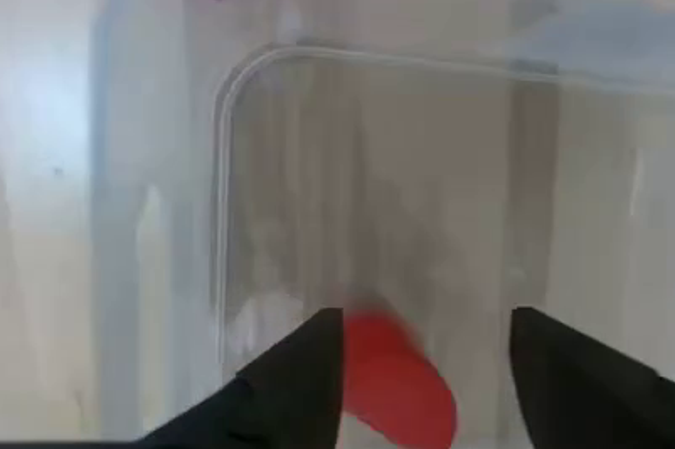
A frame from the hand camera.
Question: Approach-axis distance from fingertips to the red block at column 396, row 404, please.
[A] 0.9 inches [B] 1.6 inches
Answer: A

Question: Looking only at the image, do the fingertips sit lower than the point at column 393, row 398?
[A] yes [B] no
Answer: B

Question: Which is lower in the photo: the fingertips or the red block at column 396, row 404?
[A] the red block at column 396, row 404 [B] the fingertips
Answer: A

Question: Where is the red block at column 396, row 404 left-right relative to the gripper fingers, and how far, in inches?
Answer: left by 0.2 inches

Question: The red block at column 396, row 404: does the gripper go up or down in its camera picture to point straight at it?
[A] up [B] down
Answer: B

